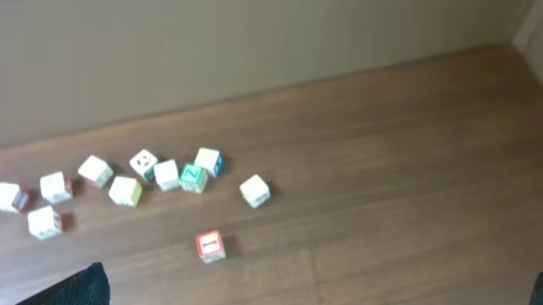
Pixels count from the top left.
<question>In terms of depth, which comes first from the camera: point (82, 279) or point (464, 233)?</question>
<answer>point (82, 279)</answer>
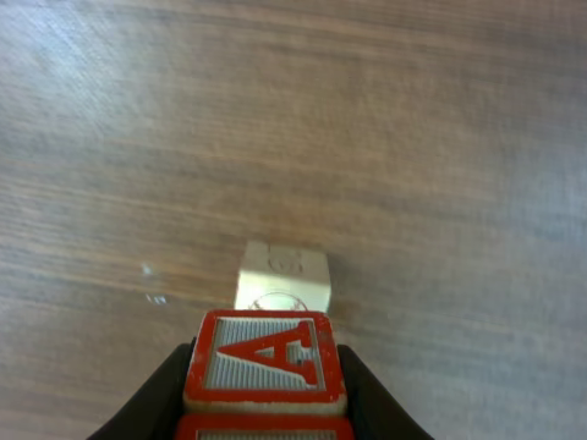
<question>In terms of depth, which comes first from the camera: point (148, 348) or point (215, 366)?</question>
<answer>point (215, 366)</answer>
